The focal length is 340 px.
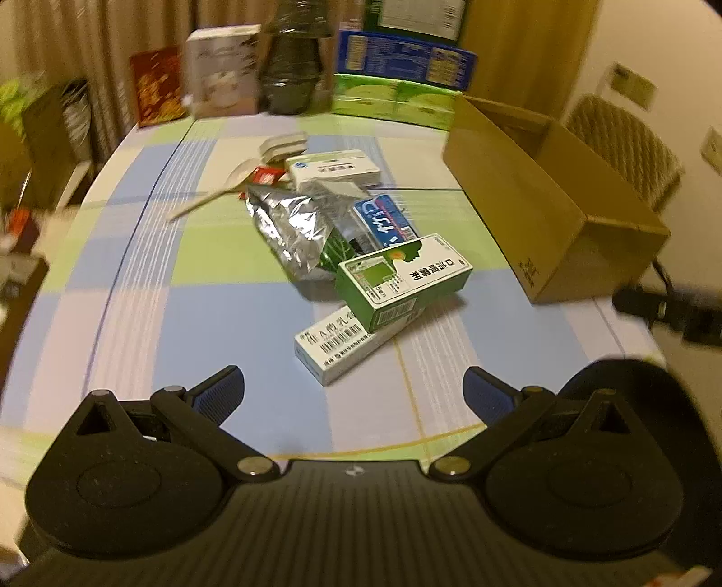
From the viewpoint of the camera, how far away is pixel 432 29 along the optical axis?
0.499 m

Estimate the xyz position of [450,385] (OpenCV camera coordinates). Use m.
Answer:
(0.083, 0.086, 0.277)

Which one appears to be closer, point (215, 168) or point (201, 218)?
point (201, 218)

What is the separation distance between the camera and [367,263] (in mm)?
282

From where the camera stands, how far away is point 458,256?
12.03 inches

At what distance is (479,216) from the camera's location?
462mm

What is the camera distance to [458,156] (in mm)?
502

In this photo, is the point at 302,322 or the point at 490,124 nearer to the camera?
the point at 302,322

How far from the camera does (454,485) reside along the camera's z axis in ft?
0.177

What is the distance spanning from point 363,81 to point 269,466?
682 millimetres

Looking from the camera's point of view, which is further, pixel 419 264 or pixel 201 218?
pixel 201 218

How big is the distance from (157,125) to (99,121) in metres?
1.121

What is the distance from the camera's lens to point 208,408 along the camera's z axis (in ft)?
0.326

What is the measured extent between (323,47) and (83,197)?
3.890 ft

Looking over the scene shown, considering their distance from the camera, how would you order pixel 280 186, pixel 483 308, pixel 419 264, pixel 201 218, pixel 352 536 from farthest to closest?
pixel 280 186, pixel 201 218, pixel 483 308, pixel 419 264, pixel 352 536

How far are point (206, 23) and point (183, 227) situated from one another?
53.22 inches

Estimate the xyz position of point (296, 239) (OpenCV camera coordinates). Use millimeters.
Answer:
(-57, -47, 328)

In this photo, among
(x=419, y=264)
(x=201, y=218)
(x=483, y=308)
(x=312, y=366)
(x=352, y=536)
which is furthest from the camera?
(x=201, y=218)

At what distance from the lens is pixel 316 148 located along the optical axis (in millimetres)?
529

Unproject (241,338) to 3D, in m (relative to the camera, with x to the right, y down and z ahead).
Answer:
(-0.100, 0.046, 0.284)

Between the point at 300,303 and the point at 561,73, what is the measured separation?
1107 millimetres

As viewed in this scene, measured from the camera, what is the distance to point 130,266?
0.320m

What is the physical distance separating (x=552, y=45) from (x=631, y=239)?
0.839 meters
